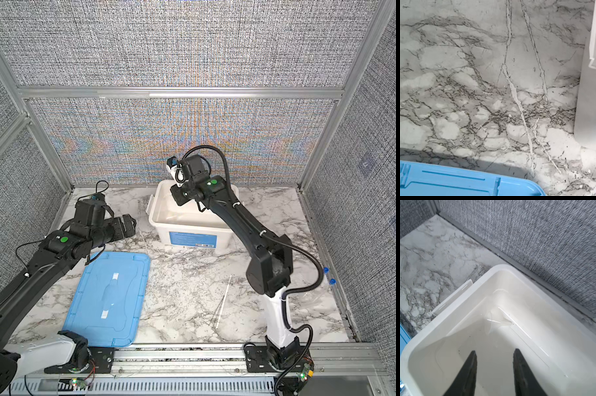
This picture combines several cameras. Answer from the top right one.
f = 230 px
I need to know which of the point at (480, 11) and the point at (400, 135) is farther from the camera.
A: the point at (400, 135)
B: the point at (480, 11)
B: the point at (480, 11)
Who's farther from the camera here, the point at (416, 162) or the point at (553, 76)?
A: the point at (553, 76)
B: the point at (416, 162)
A: the point at (553, 76)
please estimate depth for the point at (452, 146)
A: 205 mm
B: 322 mm
B: 322 mm
How far back from the lens is the point at (549, 115)?
A: 494 mm
B: 238 mm
C: 343 mm
C: 343 mm
How long would a straight line from the point at (452, 146) to the point at (553, 76) be?
A: 60 mm
B: 35 mm
C: 173 mm
D: 101 mm
C: 173 mm
Estimate how far from the lens the point at (566, 97) is.
A: 234 mm
B: 534 mm
C: 353 mm
D: 155 mm
C: 353 mm
